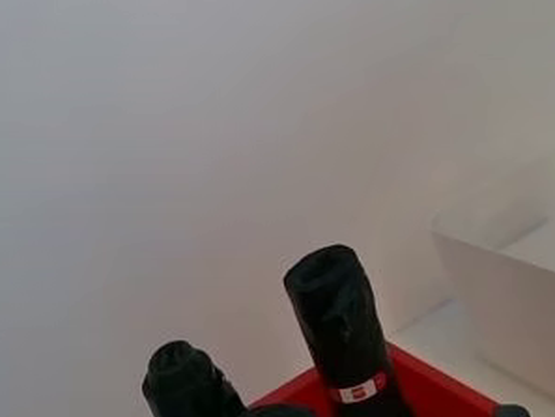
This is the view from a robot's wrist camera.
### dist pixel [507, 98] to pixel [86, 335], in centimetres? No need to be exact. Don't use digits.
Forty-one centimetres

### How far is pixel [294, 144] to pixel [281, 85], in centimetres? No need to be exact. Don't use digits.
Five centimetres

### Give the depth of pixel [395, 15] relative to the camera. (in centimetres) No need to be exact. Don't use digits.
Fifty-eight centimetres

